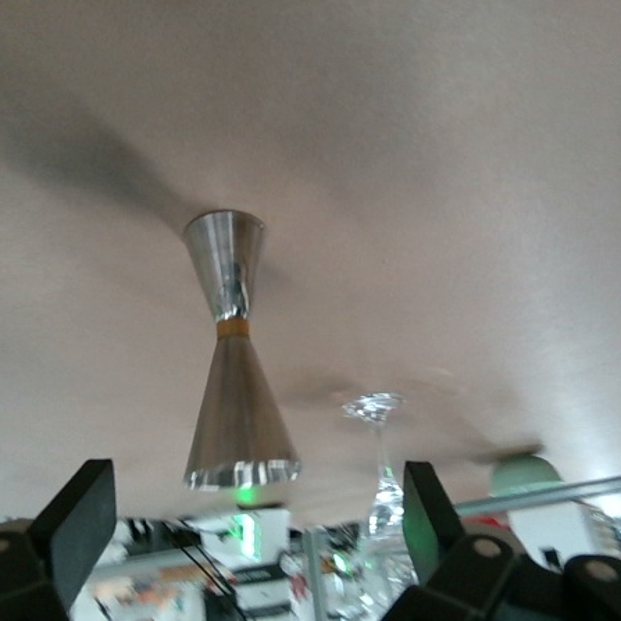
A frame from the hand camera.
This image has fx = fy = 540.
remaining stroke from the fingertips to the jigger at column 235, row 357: 6.4 cm
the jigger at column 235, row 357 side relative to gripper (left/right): left
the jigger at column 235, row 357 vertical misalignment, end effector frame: up: 3.0 cm
